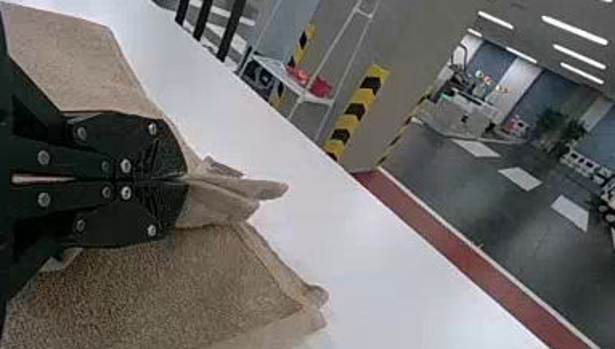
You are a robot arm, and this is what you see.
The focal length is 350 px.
Q1. Which is closer to the camera if you compare the point at [79, 53] and the point at [556, 16]? Answer in a sentence.
A1. For the point at [79, 53] versus the point at [556, 16], closer to the camera is the point at [79, 53].

Q2. The point at [344, 52] nearer to the lens than the point at [349, 234]?
A2. no

Q3. Report the point-to-point distance between the point at [79, 53] and the point at [296, 142]. Answer in a sentence.
A3. Measured point to point, the point at [79, 53] and the point at [296, 142] are 0.26 m apart.

